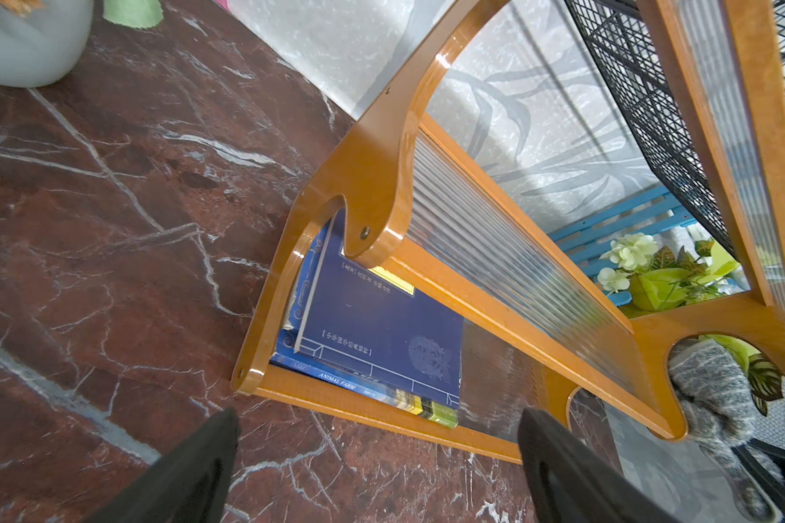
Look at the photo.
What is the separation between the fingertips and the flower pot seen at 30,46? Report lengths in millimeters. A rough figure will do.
Close to 275 mm.
